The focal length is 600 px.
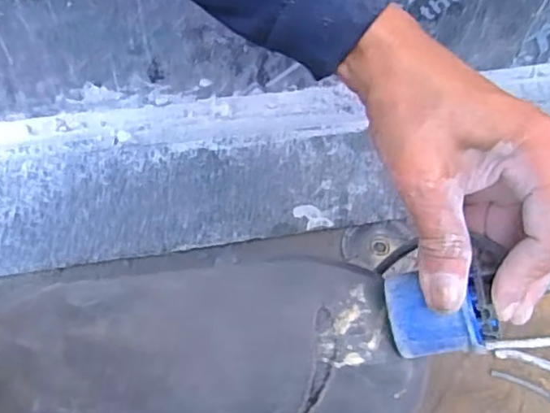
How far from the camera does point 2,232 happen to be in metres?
0.803

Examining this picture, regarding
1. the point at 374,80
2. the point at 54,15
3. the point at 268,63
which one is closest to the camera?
the point at 374,80

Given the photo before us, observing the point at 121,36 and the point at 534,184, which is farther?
the point at 121,36

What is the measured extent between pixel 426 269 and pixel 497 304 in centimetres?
3.6

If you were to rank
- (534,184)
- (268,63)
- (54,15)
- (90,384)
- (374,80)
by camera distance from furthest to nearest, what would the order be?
(268,63), (54,15), (90,384), (374,80), (534,184)

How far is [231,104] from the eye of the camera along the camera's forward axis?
872 mm

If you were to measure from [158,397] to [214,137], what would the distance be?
1.808 feet

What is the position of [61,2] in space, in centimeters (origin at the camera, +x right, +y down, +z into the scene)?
(-24.3, -23.2, 68.4)

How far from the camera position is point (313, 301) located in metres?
0.321

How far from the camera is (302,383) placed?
0.304 metres

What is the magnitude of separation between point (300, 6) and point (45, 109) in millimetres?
618

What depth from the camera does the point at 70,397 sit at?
0.327 metres

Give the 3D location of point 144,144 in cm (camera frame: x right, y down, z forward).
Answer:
(-17.9, -8.5, 82.2)

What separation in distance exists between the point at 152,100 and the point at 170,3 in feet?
0.565

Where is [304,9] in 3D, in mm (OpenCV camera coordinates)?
(14, -97, 297)

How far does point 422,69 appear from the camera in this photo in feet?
0.941

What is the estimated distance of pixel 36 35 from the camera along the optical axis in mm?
715

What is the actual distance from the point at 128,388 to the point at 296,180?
566 mm

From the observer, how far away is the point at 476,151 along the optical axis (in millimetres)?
279

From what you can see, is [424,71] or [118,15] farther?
[118,15]

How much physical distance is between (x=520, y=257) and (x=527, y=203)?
24 mm

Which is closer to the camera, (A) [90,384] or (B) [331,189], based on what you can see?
(A) [90,384]

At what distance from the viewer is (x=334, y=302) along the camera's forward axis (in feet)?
1.045
